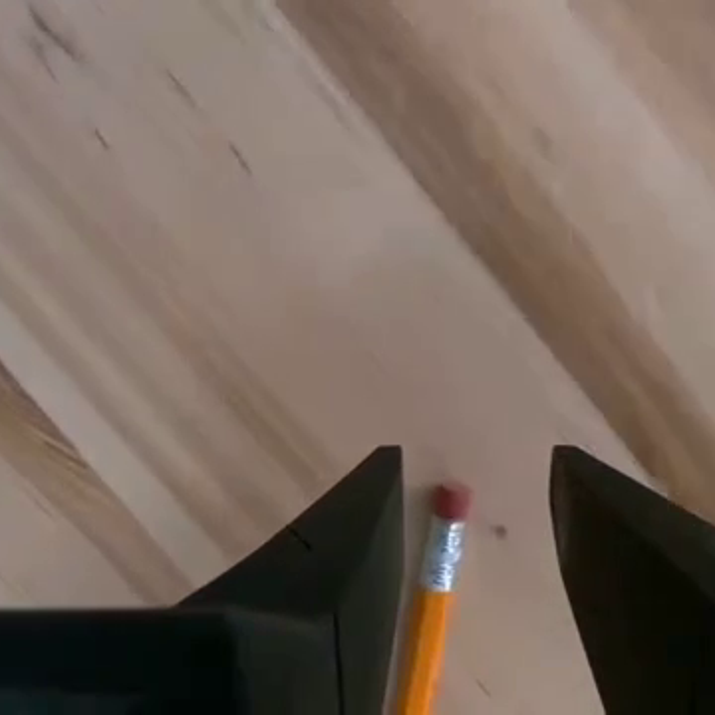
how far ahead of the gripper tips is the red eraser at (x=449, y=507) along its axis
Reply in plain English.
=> Along where the gripper points, the separation between its tips and the red eraser at (x=449, y=507) is 1.2cm.
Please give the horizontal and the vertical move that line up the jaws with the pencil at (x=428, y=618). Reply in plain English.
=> The in-plane displacement between the gripper axis and the pencil at (x=428, y=618) amounts to 1.0cm to the left and 3.7cm down.
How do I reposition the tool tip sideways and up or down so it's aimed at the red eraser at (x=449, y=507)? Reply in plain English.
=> The sideways and vertical offset from the gripper's axis to the red eraser at (x=449, y=507) is 0.6cm to the left and 1.5cm down.
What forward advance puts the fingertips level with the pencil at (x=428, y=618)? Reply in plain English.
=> The fingertips would draw even with the pencil at (x=428, y=618) after a forward move of 0.6cm.
